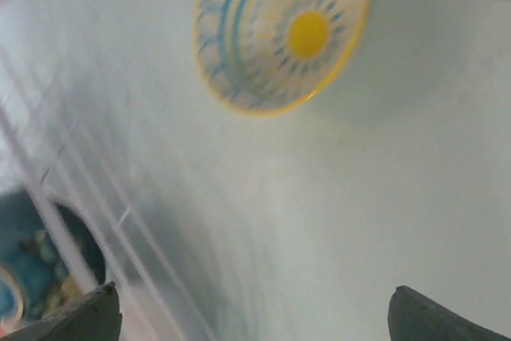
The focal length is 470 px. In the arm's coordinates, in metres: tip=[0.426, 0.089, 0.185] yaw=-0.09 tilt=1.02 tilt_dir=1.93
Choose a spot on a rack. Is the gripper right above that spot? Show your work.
Rack: at (89, 142)
Where the gripper would land: (413, 262)
Error right in the image ≈ -0.314 m
Error up in the image ≈ 0.107 m
Image right, in the arm's axes = (cos(yaw), sin(yaw)) = (cos(-0.09), sin(-0.09)) = (0.996, -0.090)
Image up, in the arm's axes = (-sin(yaw), cos(yaw)) = (0.090, 0.996)
Move = error right × image right + error up × image up = -0.314 × (0.996, -0.090) + 0.107 × (0.090, 0.996) = (-0.303, 0.135) m
Target = tip + move = (0.426, 0.089) + (-0.303, 0.135) = (0.123, 0.224) m
Distance to move = √((-0.303)² + 0.135²) = 0.332 m
Lined up (within 0.02 m)? 0.332 ≥ 0.02, so no
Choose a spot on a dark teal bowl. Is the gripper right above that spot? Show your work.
Dark teal bowl: at (12, 278)
Where the gripper would land: (413, 262)
Error right in the image ≈ -0.265 m
Error up in the image ≈ -0.016 m
Image right, in the arm's axes = (cos(yaw), sin(yaw)) = (cos(-0.09), sin(-0.09)) = (0.996, -0.090)
Image up, in the arm's axes = (-sin(yaw), cos(yaw)) = (0.090, 0.996)
Move = error right × image right + error up × image up = -0.265 × (0.996, -0.090) + (-0.016) × (0.090, 0.996) = (-0.265, 0.008) m
Target = tip + move = (0.426, 0.089) + (-0.265, 0.008) = (0.161, 0.097) m
Distance to move = √((-0.265)² + 0.008²) = 0.265 m
Lined up (within 0.02 m)? 0.265 ≥ 0.02, so no
